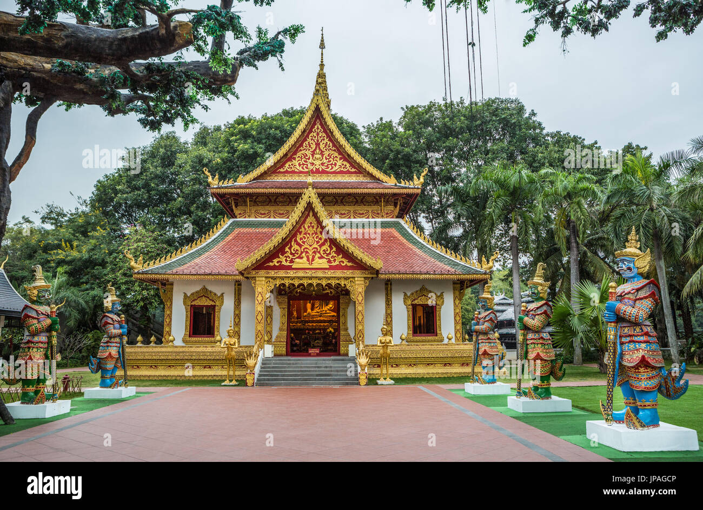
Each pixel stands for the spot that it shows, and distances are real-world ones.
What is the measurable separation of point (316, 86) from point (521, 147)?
1577cm

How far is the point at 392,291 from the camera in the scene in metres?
16.0

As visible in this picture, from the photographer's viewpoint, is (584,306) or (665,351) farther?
(665,351)

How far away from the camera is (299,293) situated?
1619 cm

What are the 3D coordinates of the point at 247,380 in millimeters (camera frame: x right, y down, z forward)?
(-2891, 3477, 12500)

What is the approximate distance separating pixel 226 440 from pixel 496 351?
6715mm

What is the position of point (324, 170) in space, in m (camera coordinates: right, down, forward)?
(-1.13, -3.51, 18.64)

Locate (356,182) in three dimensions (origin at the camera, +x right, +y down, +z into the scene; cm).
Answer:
(19, -292, 1819)

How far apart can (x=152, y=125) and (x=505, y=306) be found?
107 feet

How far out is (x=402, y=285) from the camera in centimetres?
1598

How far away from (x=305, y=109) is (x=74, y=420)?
85.5 ft

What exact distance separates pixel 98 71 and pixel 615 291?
24.5ft

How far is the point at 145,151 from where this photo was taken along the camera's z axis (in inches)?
1128

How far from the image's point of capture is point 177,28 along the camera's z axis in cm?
478

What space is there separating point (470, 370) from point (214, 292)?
907 centimetres

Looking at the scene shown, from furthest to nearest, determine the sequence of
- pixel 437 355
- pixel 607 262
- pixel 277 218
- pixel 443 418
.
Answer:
pixel 607 262 → pixel 277 218 → pixel 437 355 → pixel 443 418

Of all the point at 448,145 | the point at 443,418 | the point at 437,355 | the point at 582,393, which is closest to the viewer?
the point at 443,418

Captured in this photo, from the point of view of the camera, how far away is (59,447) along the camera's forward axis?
5.71m

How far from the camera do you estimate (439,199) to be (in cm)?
2845

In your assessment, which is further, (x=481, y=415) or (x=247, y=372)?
(x=247, y=372)

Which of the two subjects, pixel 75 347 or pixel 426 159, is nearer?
pixel 75 347

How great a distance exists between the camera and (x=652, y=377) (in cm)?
526

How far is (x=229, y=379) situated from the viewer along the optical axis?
13203mm
